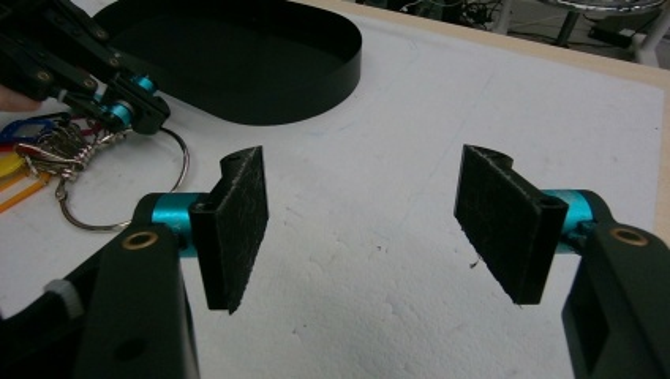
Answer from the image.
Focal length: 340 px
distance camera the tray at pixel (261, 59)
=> Close to 13.3 inches.
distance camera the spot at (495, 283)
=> Close to 6.8 inches.
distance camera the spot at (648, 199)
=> Close to 8.1 inches.
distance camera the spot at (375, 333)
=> Close to 6.3 inches.
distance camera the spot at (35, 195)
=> Close to 9.0 inches.
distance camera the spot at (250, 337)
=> Close to 6.4 inches.
